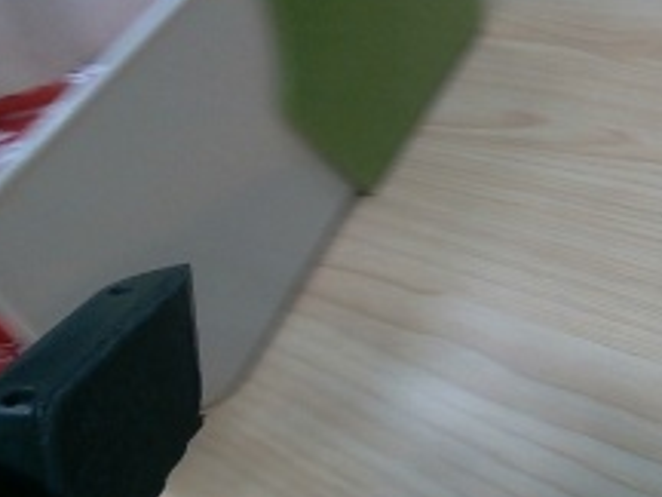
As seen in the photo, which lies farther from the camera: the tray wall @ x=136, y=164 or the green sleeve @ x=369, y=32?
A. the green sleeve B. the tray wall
A.
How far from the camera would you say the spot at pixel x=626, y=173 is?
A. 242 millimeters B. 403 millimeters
A.
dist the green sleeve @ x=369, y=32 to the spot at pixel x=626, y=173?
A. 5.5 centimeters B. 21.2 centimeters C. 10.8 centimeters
C.
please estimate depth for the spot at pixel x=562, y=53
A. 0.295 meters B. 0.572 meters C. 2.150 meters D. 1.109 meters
A.
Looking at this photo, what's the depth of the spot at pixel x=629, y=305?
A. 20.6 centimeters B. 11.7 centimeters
A.
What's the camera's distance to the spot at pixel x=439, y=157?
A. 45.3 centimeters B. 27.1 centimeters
B.
